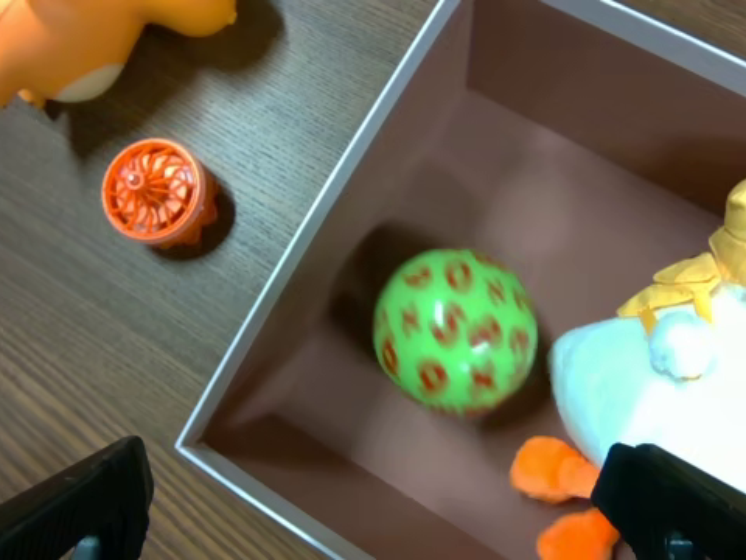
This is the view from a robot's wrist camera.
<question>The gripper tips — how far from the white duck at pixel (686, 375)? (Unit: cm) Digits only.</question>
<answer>11.4</answer>
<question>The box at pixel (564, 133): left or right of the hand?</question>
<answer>right</answer>
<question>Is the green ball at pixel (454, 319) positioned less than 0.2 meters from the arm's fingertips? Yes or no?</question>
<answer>yes</answer>
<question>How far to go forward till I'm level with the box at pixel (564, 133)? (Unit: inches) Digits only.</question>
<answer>7.2</answer>
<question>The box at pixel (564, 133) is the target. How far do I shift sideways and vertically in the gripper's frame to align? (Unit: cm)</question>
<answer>8.1 right, 3.4 up</answer>
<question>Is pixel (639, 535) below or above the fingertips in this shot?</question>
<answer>below</answer>
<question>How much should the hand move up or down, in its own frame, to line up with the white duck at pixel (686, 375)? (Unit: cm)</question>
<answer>2.4 down</answer>
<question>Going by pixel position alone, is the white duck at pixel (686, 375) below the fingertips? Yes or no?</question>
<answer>no</answer>
